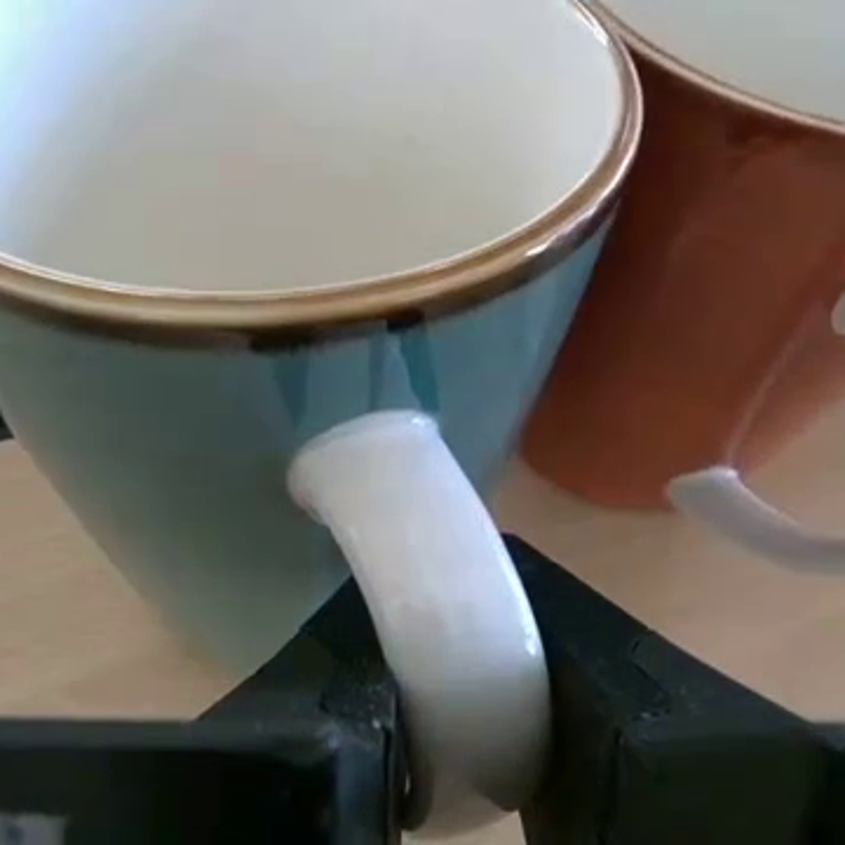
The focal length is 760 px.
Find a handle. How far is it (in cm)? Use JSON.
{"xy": [381, 484], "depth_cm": 7.7}
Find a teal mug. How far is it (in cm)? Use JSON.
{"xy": [261, 339], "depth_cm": 7.3}
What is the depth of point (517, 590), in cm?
7.4
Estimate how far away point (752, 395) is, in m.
0.144
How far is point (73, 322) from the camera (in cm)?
7.3
